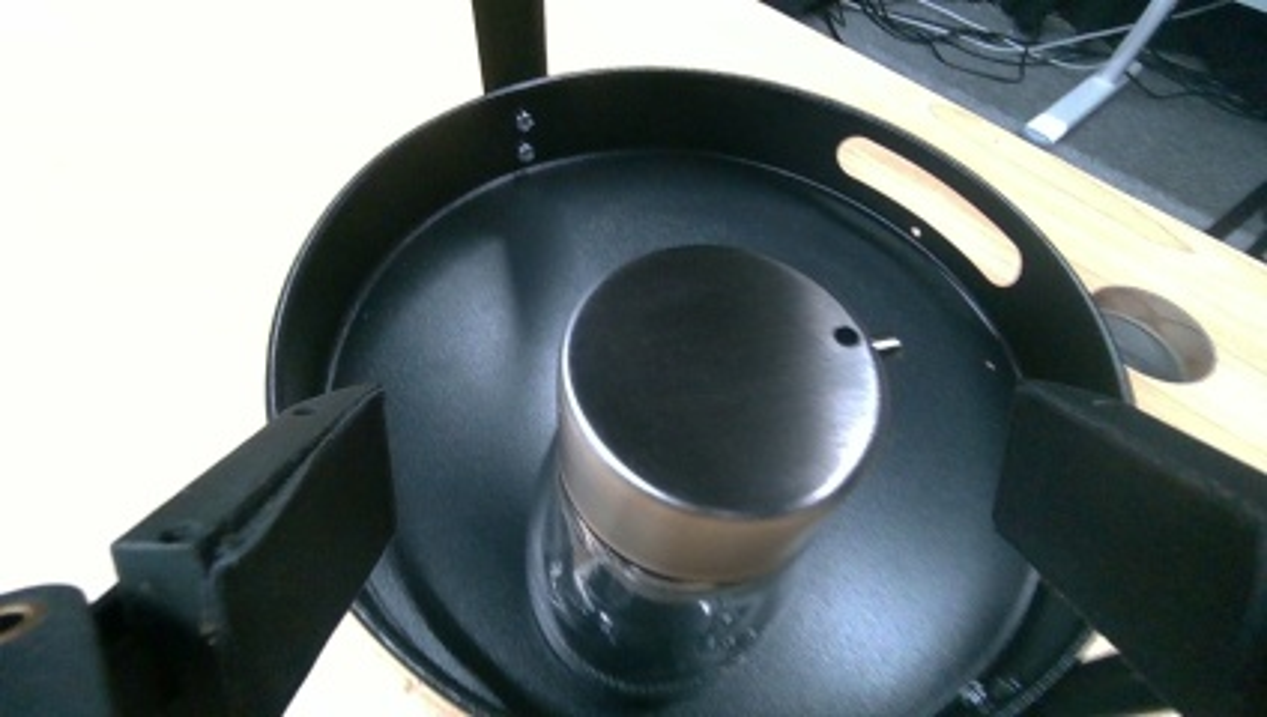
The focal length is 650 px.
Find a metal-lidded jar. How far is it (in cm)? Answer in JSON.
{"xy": [718, 374], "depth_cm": 9.9}
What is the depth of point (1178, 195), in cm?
127.5
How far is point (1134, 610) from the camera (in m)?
0.070
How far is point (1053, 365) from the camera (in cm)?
22.1
